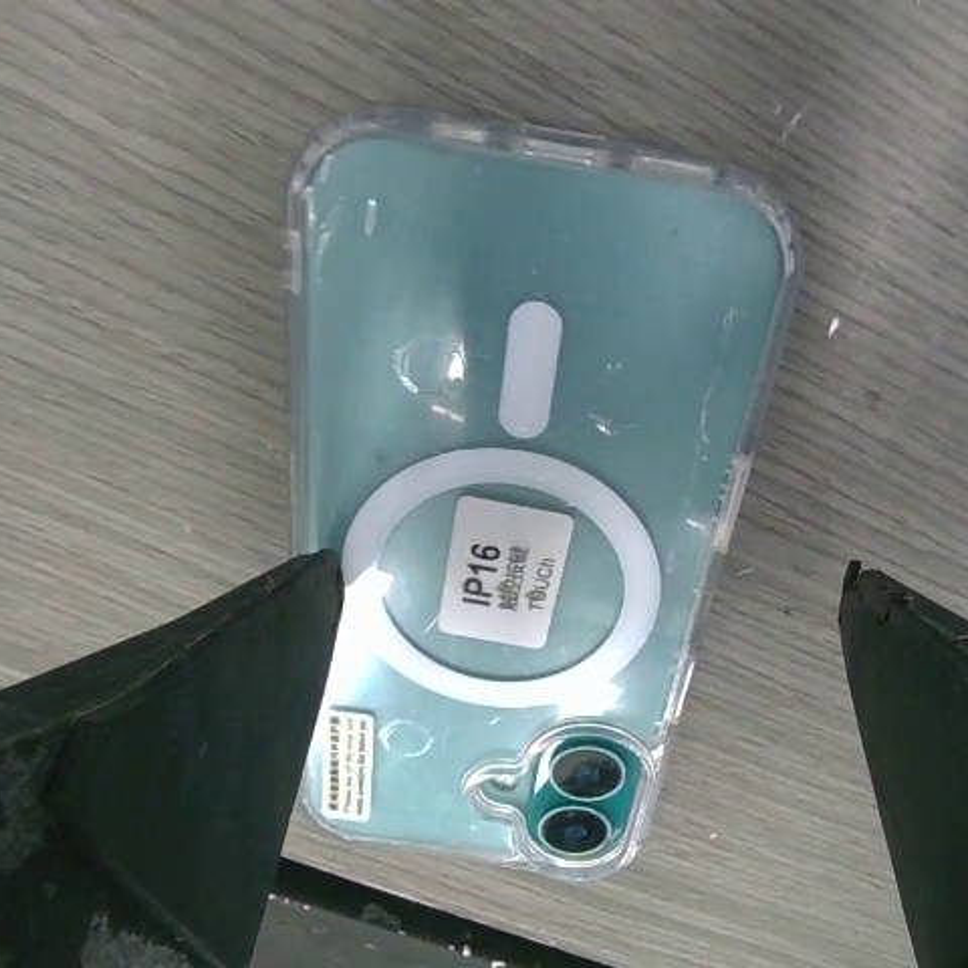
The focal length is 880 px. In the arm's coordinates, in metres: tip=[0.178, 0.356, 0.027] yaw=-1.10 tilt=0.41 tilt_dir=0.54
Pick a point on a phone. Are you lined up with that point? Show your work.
Phone: at (545, 273)
Going straight down, the gripper lands at: (585, 570)
Gap right in the picture ≈ -0.006 m
Gap up in the picture ≈ 0.052 m
Picture right, in the arm's axes = (cos(yaw), sin(yaw)) = (cos(-1.10), sin(-1.10)) = (0.454, -0.891)
Picture up, in the arm's axes = (-sin(yaw), cos(yaw)) = (0.891, 0.454)
Move = gap right × picture right + gap up × picture up = -0.006 × (0.454, -0.891) + 0.052 × (0.891, 0.454) = (0.044, 0.029) m
Target = tip + move = (0.178, 0.356) + (0.044, 0.029) = (0.222, 0.385) m
Distance to move = √(0.044² + 0.029²) = 0.053 m
Lined up (within 0.02 m)? 0.053 ≥ 0.02, so no
